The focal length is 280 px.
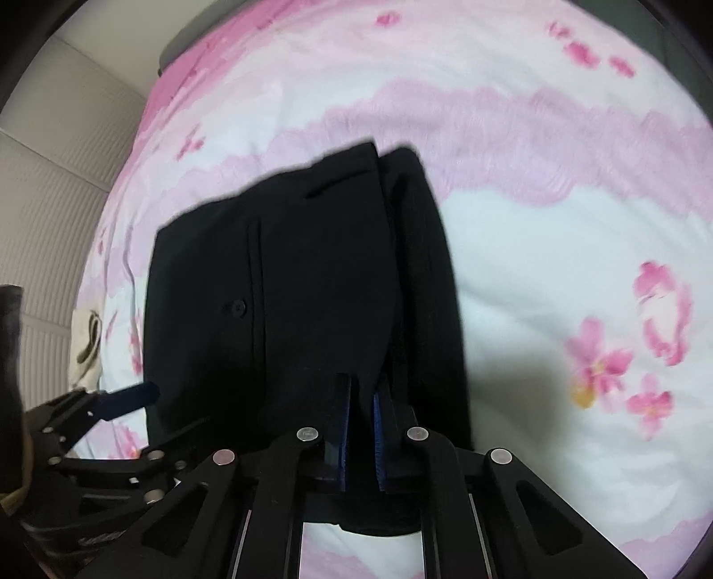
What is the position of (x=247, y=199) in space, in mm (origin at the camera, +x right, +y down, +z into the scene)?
(-91, -87, 197)

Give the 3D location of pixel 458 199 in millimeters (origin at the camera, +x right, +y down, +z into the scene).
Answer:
(64, -70, 162)

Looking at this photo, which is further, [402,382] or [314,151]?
[314,151]

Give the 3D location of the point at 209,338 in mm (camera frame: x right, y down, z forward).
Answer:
(-112, 23, 183)

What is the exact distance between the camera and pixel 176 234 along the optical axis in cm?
23.4

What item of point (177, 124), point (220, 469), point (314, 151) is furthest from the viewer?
point (177, 124)

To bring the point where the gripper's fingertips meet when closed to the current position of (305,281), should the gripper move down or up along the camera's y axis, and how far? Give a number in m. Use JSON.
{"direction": "up", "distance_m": 0.052}

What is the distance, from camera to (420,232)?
0.156 meters

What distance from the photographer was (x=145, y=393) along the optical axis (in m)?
0.144

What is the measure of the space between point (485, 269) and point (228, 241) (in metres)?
0.186

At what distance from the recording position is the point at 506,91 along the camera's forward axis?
0.505ft

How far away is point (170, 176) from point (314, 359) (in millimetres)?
401

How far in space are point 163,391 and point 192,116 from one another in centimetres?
53.7

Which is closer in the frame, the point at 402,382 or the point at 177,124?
the point at 402,382

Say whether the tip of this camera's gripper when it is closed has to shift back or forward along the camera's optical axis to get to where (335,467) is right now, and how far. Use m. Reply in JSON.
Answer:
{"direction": "back", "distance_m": 0.061}

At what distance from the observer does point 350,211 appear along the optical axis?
16.2 centimetres

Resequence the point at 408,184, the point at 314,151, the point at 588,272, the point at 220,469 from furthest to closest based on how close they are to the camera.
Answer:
the point at 314,151, the point at 408,184, the point at 588,272, the point at 220,469

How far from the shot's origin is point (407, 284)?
0.488 ft

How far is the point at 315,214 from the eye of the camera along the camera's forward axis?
0.171 meters

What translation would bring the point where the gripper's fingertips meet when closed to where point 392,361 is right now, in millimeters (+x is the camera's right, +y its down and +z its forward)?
(15, -10, 5)

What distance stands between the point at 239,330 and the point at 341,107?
0.214m

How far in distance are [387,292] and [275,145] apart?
8.37 inches

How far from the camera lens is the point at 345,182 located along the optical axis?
0.548ft

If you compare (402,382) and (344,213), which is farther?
(344,213)

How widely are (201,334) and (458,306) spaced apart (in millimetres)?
184

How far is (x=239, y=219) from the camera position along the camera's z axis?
0.196 metres

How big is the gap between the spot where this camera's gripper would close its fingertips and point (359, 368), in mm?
10
